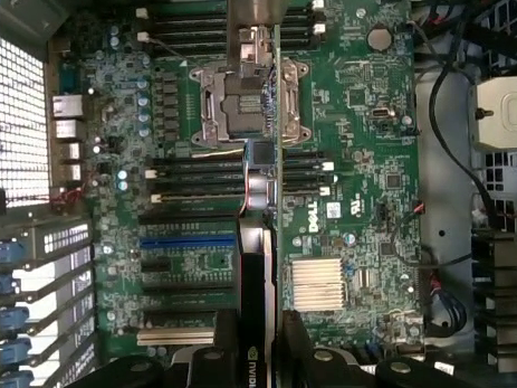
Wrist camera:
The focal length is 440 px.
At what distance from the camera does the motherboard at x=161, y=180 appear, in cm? ~37.4 cm
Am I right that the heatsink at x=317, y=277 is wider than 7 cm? No
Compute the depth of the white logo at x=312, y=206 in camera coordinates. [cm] ~38.1 cm
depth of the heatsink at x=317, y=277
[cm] ~37.7 cm
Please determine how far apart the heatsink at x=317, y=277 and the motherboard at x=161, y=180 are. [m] ~0.157 m
